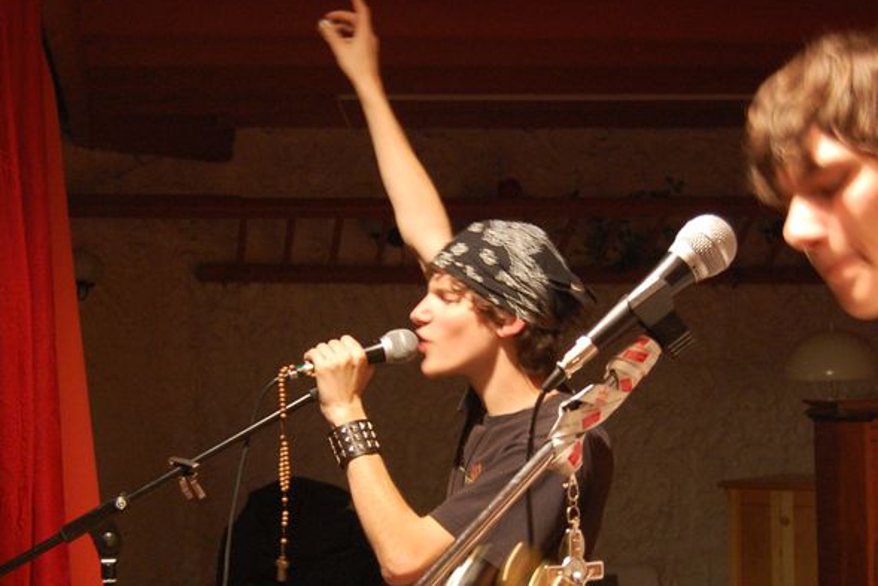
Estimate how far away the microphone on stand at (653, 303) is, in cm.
119.4
